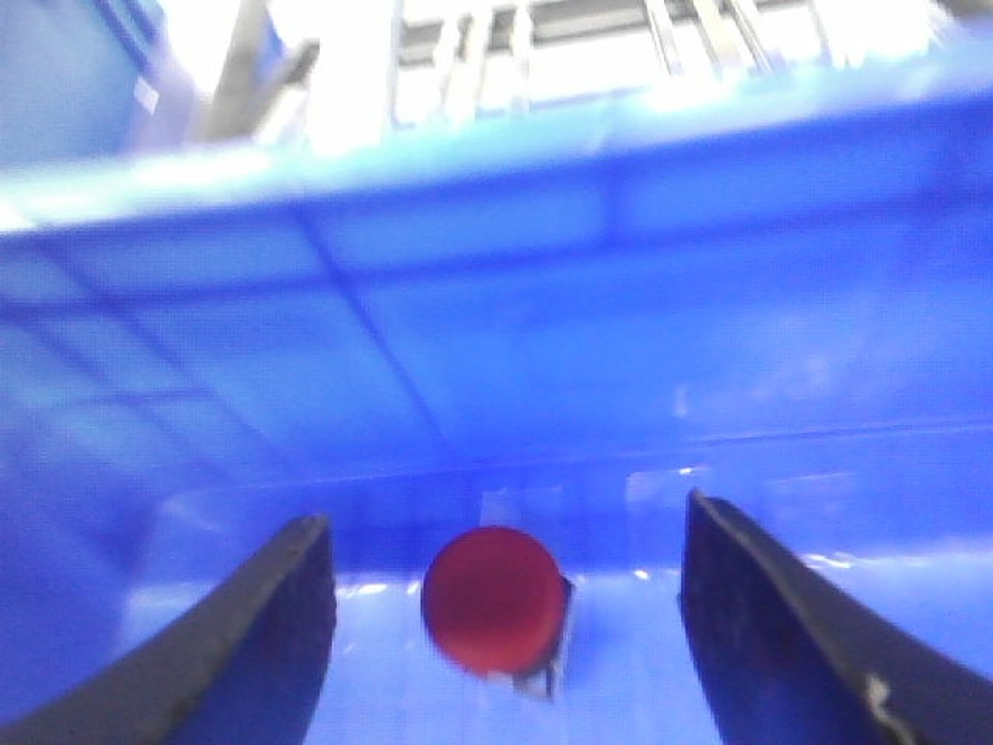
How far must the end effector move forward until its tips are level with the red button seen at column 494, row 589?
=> The red button seen at column 494, row 589 is 7.0 cm ahead.
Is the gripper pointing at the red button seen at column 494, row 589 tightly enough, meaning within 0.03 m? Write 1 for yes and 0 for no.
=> 0
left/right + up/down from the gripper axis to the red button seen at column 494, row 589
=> The gripper should go 0.3 cm left and 5.8 cm down.
